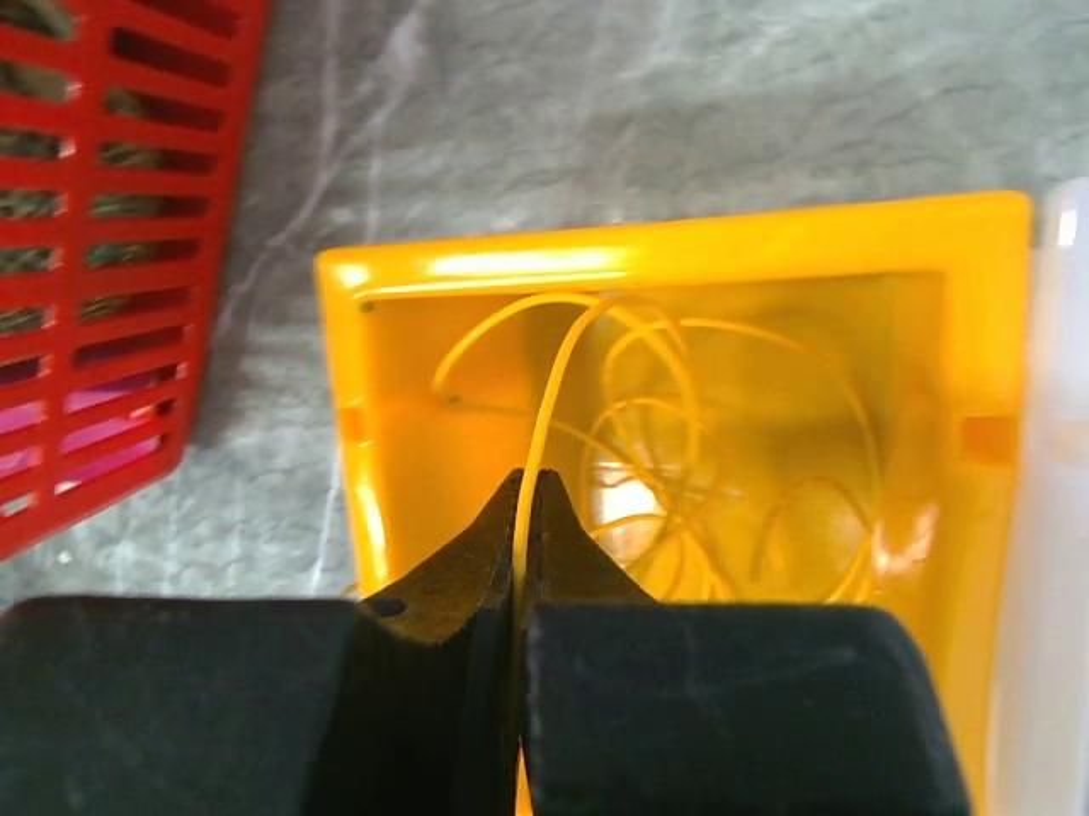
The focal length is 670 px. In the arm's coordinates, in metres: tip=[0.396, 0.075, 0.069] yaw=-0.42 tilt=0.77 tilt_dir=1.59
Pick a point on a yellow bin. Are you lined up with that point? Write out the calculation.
Yellow bin: pixel (785, 417)
Spot straight below the gripper: (606, 437)
Error right in the picture ~ 0.048 m
Error up in the picture ~ 0.010 m
Picture right, in the arm's axes = (cos(yaw), sin(yaw)) = (cos(-0.42), sin(-0.42)) = (0.913, -0.408)
Picture up, in the arm's axes = (-sin(yaw), cos(yaw)) = (0.408, 0.913)
Move = error right * picture right + error up * picture up = 0.048 * (0.913, -0.408) + 0.010 * (0.408, 0.913) = (0.048, -0.010) m
Goal = tip + move = (0.396, 0.075) + (0.048, -0.010) = (0.444, 0.065) m
Distance to move = sqrt(0.048**2 + (-0.010)**2) = 0.049 m
Lined up (within 0.02 m)? 0.049 >= 0.02, so no
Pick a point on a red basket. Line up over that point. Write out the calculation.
Red basket: pixel (96, 381)
Spot straight below the gripper: (606, 437)
Error right in the picture ~ -0.142 m
Error up in the picture ~ 0.016 m
Picture right, in the arm's axes = (cos(yaw), sin(yaw)) = (cos(-0.42), sin(-0.42)) = (0.913, -0.408)
Picture up, in the arm's axes = (-sin(yaw), cos(yaw)) = (0.408, 0.913)
Move = error right * picture right + error up * picture up = -0.142 * (0.913, -0.408) + 0.016 * (0.408, 0.913) = (-0.123, 0.073) m
Goal = tip + move = (0.396, 0.075) + (-0.123, 0.073) = (0.273, 0.148) m
Distance to move = sqrt((-0.123)**2 + 0.073**2) = 0.143 m
Lined up before the move (within 0.02 m)? 0.143 >= 0.02, so no
